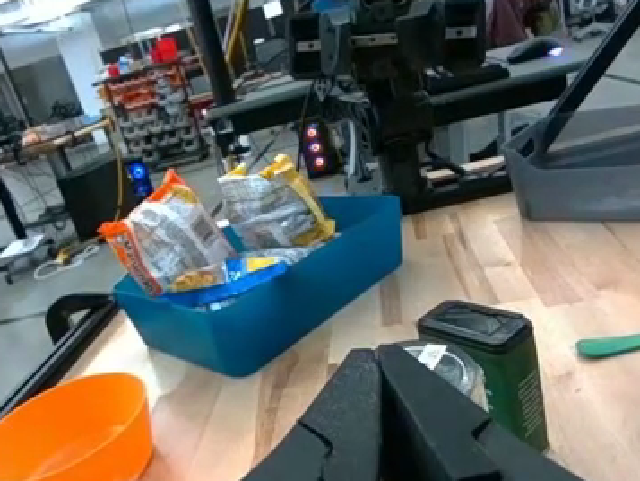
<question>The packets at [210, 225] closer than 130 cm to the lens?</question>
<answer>Yep</answer>
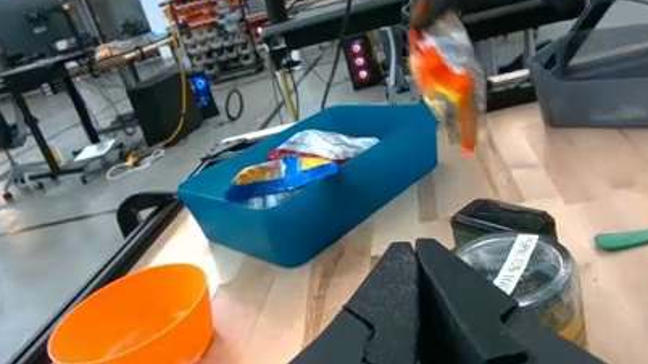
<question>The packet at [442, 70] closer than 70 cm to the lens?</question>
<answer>Yep</answer>
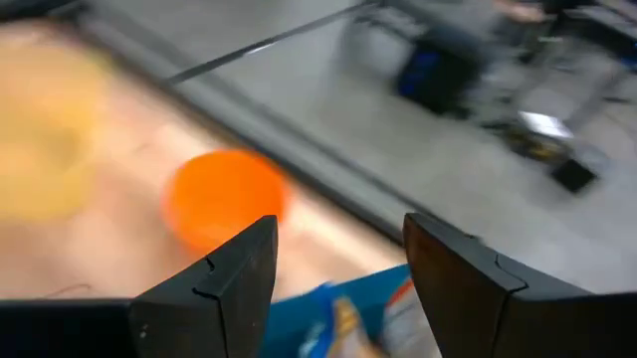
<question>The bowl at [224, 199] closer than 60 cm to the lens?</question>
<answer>Yep</answer>
